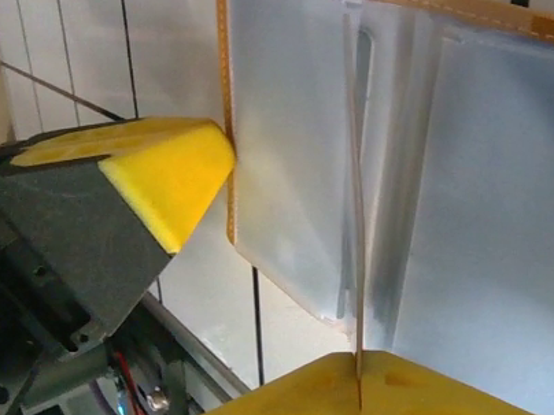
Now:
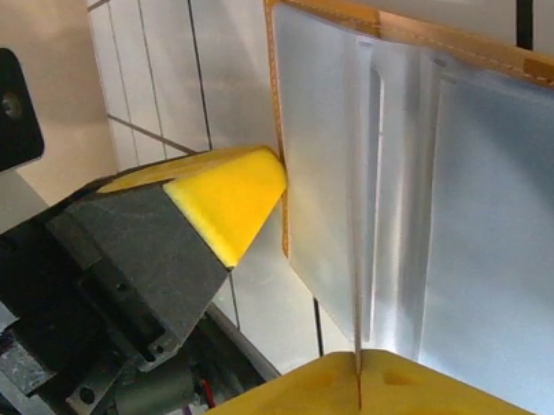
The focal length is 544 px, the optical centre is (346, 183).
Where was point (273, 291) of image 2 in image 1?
[205, 264]
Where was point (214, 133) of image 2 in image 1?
[141, 92]
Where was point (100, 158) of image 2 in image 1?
out of view
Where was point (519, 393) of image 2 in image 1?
[481, 377]
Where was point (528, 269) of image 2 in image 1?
[504, 265]
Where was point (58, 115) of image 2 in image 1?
out of view
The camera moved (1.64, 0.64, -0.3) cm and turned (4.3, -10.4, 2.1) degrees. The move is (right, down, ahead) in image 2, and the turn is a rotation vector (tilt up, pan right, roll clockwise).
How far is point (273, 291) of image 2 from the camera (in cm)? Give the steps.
Match in image 1: (205, 264)
Lens distortion: small
Corrected for the turn = (205, 264) rotated by (-4.3, 10.4, -2.1) degrees = (309, 307)
Disparity in x = 309 − 273 = 36 px
Pixels from centre = 309 − 346 = -37 px
Depth = (focal length × move right − pixels from centre × move ahead) ÷ disparity = (544 × 1.64 − (-37) × (-0.3)) ÷ 36 = (892.16 − 11.1) ÷ 36 = 881.06 ÷ 36 = 24.5 cm
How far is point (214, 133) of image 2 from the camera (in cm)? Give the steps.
Match in image 1: (141, 92)
Lens distortion: small
Corrected for the turn = (141, 92) rotated by (-4.3, 10.4, -2.1) degrees = (247, 142)
Disparity in x = 247 − 214 = 33 px
Pixels from centre = 247 − 346 = -99 px
Depth = (focal length × move right − pixels from centre × move ahead) ÷ disparity = (544 × 1.64 − (-99) × (-0.3)) ÷ 33 = (892.16 − 29.7) ÷ 33 = 862.46 ÷ 33 = 26.1 cm
